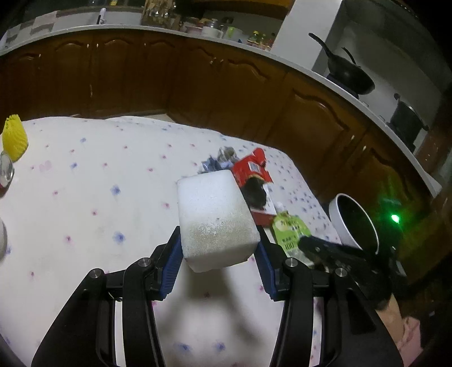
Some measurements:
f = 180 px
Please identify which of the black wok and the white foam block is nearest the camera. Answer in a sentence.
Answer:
The white foam block is in front.
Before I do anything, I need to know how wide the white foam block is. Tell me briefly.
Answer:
roughly 1.8 in
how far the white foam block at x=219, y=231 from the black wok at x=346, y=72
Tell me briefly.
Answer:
Straight line: 39.8 in.
